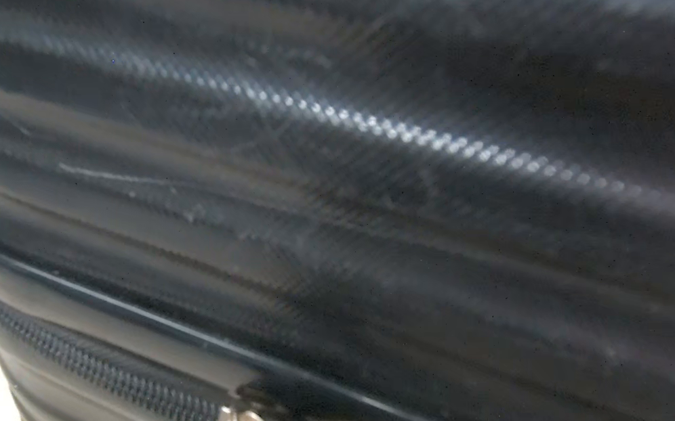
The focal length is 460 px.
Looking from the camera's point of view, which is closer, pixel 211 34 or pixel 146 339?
pixel 211 34

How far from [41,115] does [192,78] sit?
0.03m

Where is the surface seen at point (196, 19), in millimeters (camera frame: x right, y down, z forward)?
(-19, -23, 60)

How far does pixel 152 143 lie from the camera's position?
0.07m

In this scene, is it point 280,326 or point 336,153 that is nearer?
point 336,153

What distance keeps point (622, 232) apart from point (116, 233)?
0.251 ft

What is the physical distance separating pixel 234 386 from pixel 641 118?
0.254 feet

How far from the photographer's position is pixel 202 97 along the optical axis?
6.4 cm

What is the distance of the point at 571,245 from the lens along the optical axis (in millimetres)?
66

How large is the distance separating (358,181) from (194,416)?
0.214 ft

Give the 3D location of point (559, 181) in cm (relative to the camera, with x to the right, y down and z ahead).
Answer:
(2.5, -0.3, 6.3)

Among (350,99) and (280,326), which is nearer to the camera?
(350,99)

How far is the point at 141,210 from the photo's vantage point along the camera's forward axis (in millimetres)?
76

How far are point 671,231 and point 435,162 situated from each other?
27 mm

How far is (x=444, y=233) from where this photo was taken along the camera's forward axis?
0.221 ft

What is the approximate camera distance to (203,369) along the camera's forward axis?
9.3cm

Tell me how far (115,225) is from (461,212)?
5.8cm

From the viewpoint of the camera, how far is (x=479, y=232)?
0.218ft

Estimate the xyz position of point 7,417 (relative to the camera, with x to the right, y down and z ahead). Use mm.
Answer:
(-155, 91, 178)

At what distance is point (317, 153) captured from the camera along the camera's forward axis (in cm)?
6.5

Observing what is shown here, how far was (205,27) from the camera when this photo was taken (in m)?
0.06
